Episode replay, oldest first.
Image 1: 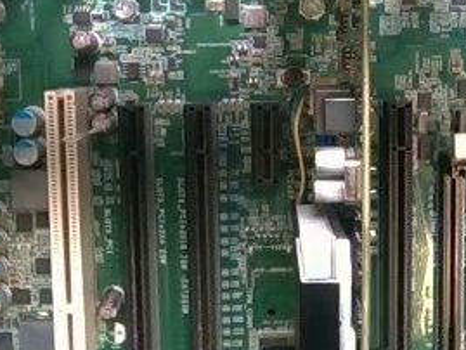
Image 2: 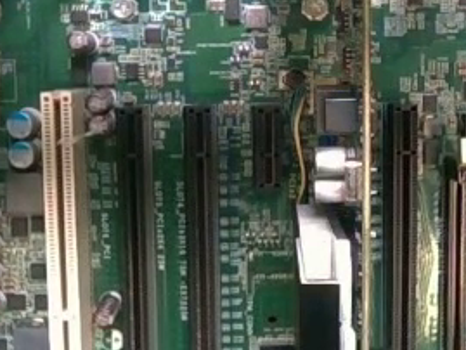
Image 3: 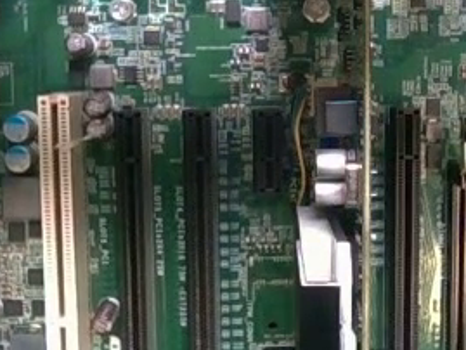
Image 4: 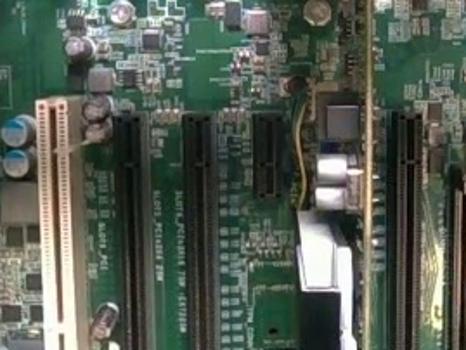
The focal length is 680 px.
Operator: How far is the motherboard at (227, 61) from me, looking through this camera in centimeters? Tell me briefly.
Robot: 20.4 cm from the camera.
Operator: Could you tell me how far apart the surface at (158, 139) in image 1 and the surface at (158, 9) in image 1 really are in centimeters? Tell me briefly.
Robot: Approximately 4.1 cm.
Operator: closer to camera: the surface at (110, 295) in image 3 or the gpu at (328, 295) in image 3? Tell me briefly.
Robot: the gpu at (328, 295) in image 3
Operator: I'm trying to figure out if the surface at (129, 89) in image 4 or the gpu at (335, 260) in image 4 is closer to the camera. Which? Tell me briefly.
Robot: Should be the gpu at (335, 260) in image 4.
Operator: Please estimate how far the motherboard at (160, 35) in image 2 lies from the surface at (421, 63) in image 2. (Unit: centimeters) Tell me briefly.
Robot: Straight line: 8.1 cm.
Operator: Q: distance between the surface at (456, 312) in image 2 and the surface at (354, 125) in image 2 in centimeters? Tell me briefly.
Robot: approx 9.8 cm
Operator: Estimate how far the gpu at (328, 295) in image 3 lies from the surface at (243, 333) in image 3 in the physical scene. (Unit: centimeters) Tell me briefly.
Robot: roughly 9.9 cm
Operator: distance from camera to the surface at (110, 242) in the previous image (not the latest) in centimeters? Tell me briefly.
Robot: Maybe 21.7 cm.
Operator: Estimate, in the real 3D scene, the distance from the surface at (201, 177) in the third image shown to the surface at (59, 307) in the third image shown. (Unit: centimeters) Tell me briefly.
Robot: Close to 5.6 cm.
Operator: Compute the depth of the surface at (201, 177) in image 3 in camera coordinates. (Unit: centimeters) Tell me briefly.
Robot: 21.1 cm, roughly.
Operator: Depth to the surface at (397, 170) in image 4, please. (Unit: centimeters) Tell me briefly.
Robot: It's roughly 20.4 cm from the lens.
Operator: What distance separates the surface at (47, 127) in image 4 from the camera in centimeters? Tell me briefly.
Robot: About 19.8 cm.
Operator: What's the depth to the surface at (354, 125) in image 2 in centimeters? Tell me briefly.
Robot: Close to 14.9 cm.
